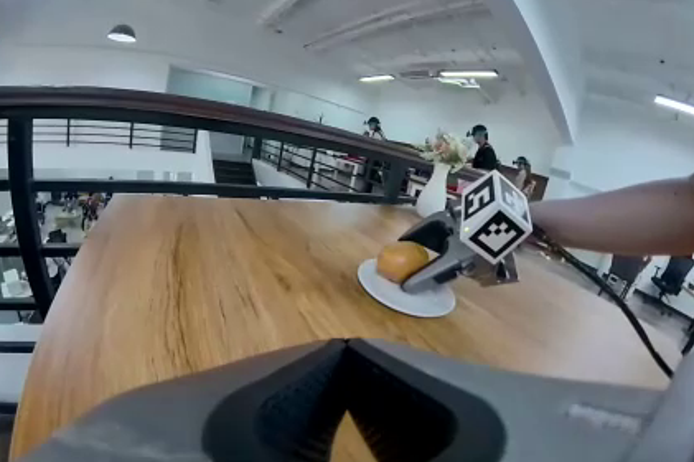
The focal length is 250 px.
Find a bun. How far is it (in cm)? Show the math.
Location: (406, 261)
Endpoints: (384, 276), (415, 245)
Size in the image = √((415 - 384)² + (276 - 245)²) = 44 px
Physical size ≈ 6.5 cm
Depth = focal length · physical size / size in the image = 250 · 6.5 / 44 = 36.9 cm
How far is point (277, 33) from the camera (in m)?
5.16
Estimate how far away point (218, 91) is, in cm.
534.0
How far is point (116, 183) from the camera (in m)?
0.49
